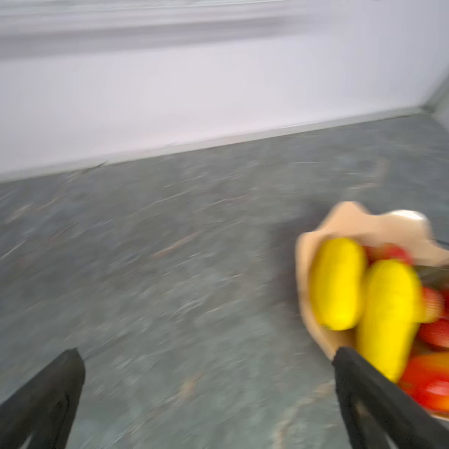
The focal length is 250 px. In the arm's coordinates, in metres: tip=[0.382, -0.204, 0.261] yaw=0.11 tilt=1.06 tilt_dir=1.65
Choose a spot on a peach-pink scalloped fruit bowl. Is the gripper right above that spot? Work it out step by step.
Peach-pink scalloped fruit bowl: at (345, 222)
Where the gripper would land: (189, 392)
Error right in the picture ~ 0.225 m
Error up in the picture ~ 0.194 m
Picture right, in the arm's axes = (cos(yaw), sin(yaw)) = (cos(0.11), sin(0.11)) = (0.994, 0.110)
Picture up, in the arm's axes = (-sin(yaw), cos(yaw)) = (-0.110, 0.994)
Move = error right * picture right + error up * picture up = 0.225 * (0.994, 0.110) + 0.194 * (-0.110, 0.994) = (0.202, 0.218) m
New position = tip + move = (0.382, -0.204) + (0.202, 0.218) = (0.584, 0.014) m
Distance to move = sqrt(0.202**2 + 0.218**2) = 0.297 m
Lined up (within 0.02 m)? 0.297 >= 0.02, so no
